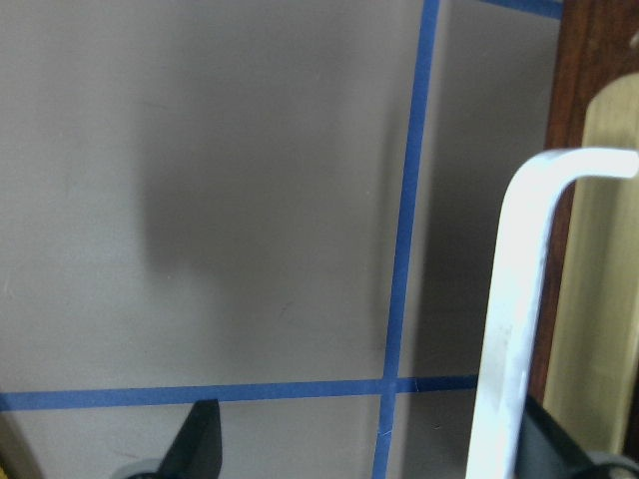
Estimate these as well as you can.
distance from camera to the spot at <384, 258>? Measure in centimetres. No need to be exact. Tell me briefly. 28 centimetres.
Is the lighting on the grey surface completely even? No, there are soft, darker shadows across parts of the grey surface.
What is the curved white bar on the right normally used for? Gripping and pulling something open
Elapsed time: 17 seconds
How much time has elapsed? 17 seconds have elapsed.
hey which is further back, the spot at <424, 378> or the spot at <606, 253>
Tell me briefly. Probably the spot at <424, 378>.
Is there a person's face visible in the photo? No, there is no face visible in the photo.
